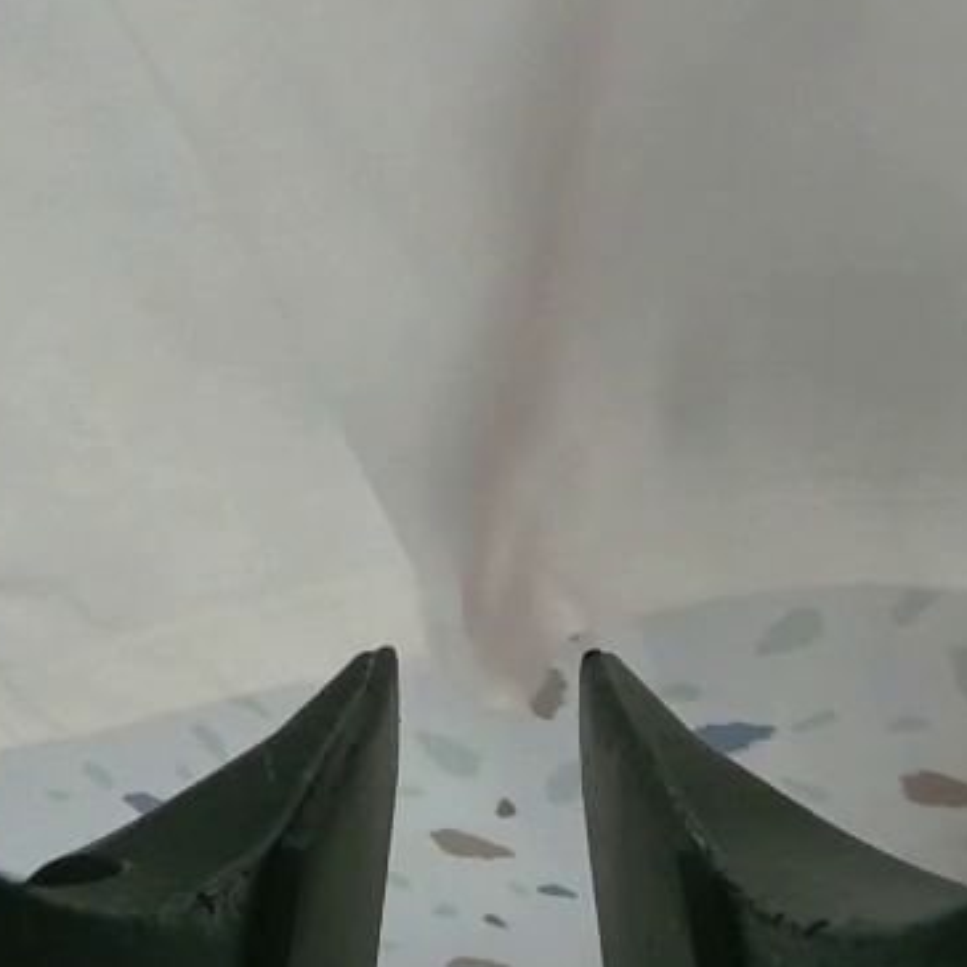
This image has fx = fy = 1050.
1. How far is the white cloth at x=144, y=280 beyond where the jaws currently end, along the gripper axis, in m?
Approx. 0.060 meters.
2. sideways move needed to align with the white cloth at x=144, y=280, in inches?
2.2 inches left.
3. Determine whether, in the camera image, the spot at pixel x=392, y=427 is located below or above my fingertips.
Above.
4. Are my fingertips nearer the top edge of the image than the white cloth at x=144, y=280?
No.
